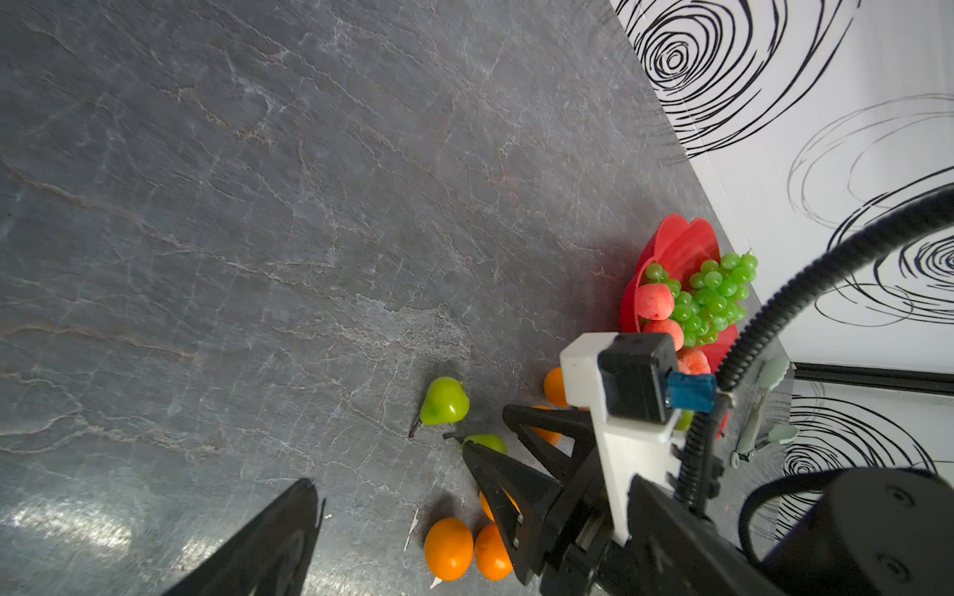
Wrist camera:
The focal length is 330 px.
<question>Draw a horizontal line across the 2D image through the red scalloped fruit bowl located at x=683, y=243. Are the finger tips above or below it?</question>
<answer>below</answer>
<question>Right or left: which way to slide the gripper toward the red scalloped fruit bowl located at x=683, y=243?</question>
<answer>right</answer>
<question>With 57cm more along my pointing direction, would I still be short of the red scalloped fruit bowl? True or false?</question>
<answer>false</answer>
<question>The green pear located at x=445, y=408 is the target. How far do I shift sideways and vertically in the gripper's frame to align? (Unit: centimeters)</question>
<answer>1.8 to the left, 7.0 down</answer>
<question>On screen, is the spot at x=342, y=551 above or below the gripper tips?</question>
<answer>below</answer>
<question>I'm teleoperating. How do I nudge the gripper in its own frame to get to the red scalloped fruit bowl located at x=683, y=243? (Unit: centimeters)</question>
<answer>26.3 to the right, 3.9 down, 33.9 forward</answer>
